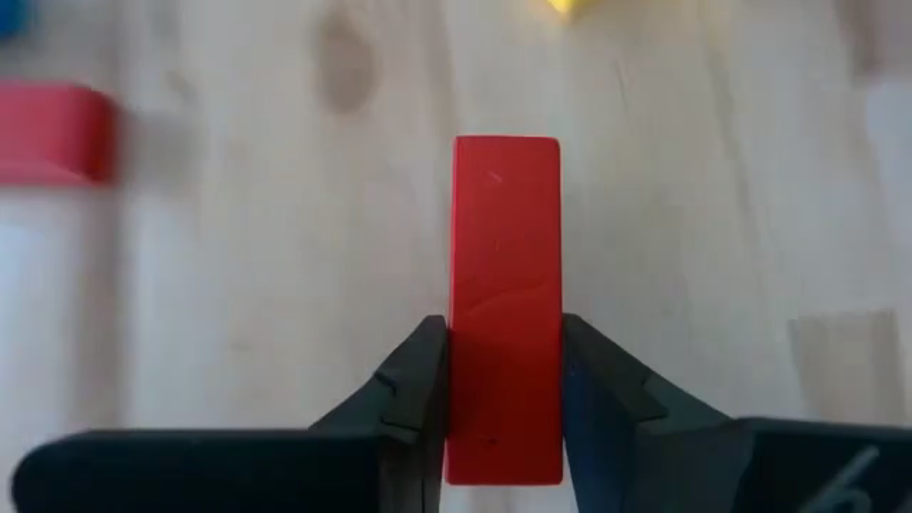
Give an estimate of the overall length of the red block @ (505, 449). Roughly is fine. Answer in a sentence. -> The estimated length of the red block @ (505, 449) is 7 cm.
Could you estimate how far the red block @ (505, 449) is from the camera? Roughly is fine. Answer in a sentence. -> From the viewpoint of this photo, the red block @ (505, 449) is 9 cm away.
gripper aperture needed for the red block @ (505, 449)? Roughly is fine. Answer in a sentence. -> The width of the red block @ (505, 449) is 2 cm.
